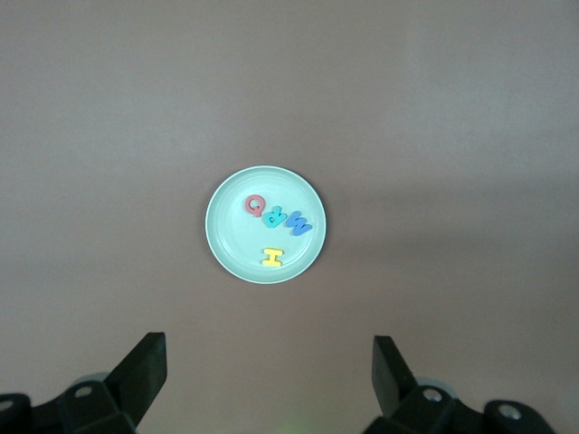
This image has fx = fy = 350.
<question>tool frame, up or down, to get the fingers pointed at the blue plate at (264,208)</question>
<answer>Up</answer>
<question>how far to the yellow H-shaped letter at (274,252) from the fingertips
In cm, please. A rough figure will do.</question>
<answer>44 centimeters</answer>
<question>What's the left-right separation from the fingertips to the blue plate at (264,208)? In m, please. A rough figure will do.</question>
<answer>Left by 0.04 meters</answer>
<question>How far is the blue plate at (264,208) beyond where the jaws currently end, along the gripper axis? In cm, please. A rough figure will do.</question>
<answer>44 centimeters</answer>
